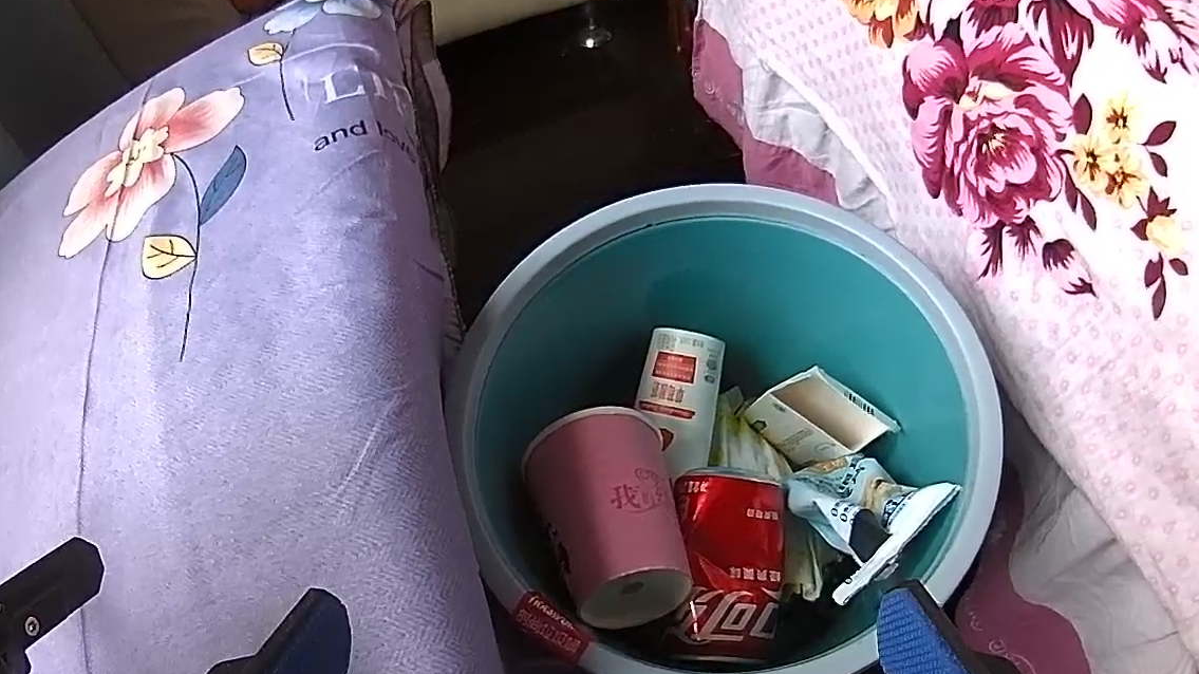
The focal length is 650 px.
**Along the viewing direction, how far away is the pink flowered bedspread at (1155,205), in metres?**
0.194 m

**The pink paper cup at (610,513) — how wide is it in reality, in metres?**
0.058 m

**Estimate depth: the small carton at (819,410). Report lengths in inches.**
13.7 in

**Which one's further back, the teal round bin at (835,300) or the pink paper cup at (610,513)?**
The teal round bin

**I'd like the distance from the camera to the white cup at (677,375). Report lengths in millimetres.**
358 mm

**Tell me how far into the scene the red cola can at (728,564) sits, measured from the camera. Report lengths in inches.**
11.9 in

